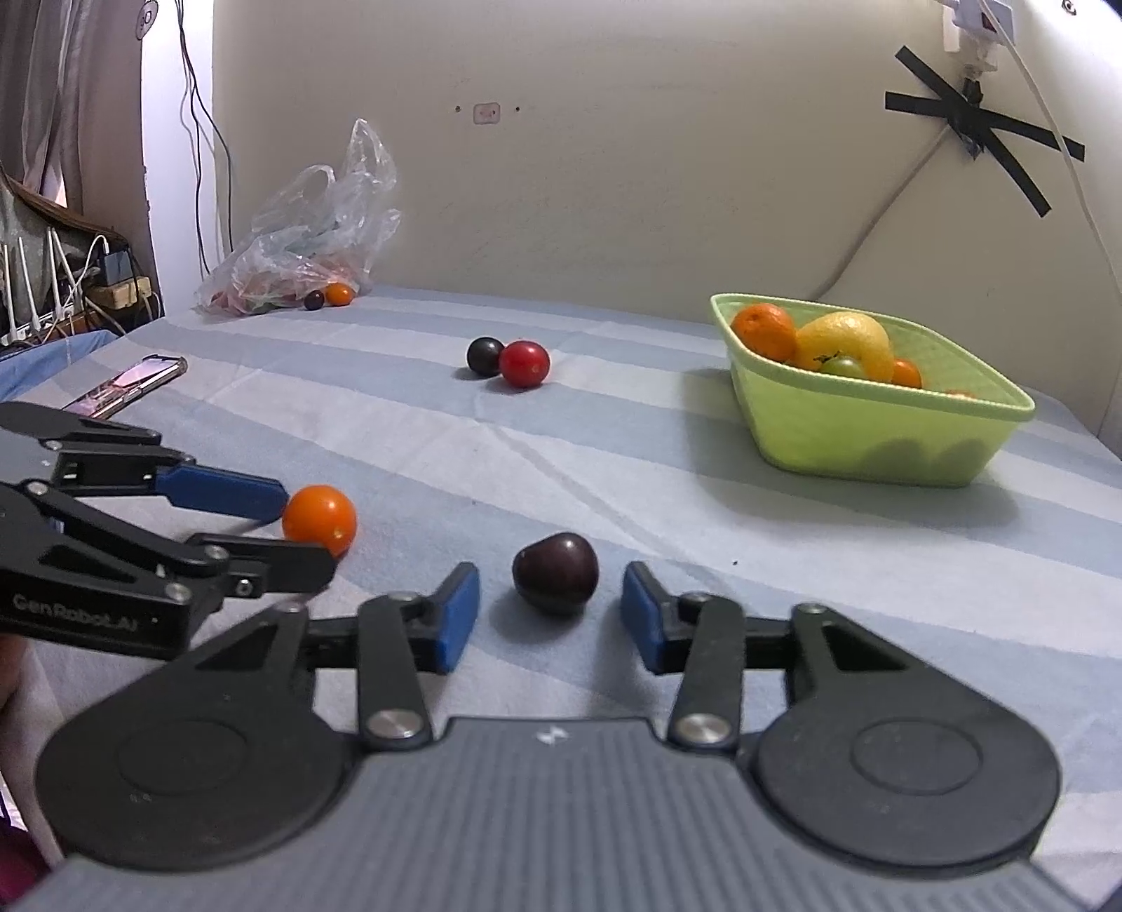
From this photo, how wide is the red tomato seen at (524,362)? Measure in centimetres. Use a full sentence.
The span of the red tomato seen at (524,362) from edge to edge is 3.0 centimetres.
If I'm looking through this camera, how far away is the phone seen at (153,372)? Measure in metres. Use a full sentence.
The range from the camera to the phone seen at (153,372) is 0.354 metres.
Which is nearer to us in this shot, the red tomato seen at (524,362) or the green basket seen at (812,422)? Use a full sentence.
Of the red tomato seen at (524,362) and the green basket seen at (812,422), the one in front from the camera's view is the green basket.
